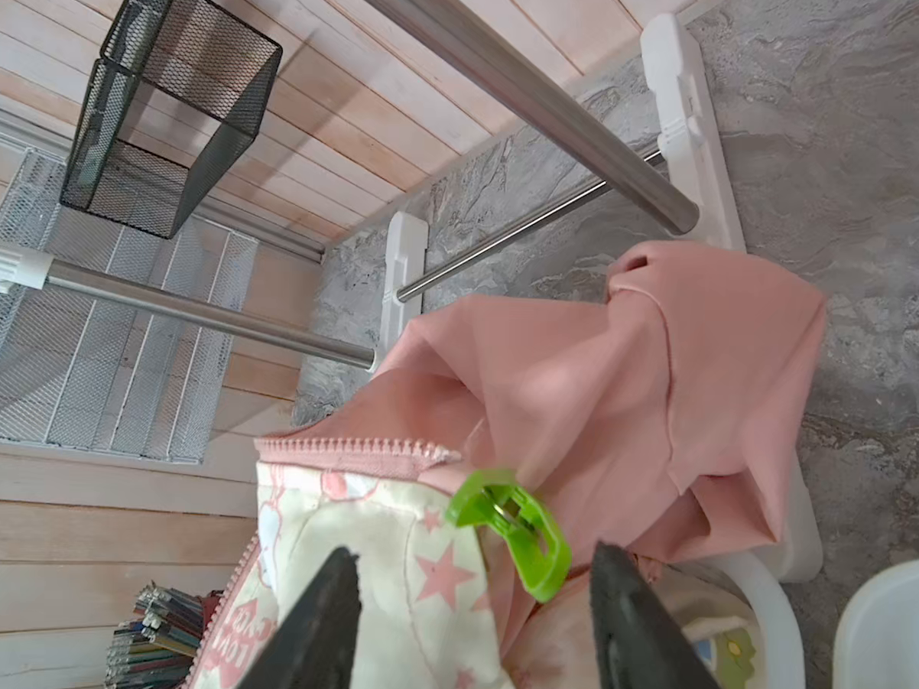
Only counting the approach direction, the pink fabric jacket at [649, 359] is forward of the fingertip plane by nine centimetres.
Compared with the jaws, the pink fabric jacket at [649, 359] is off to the right.
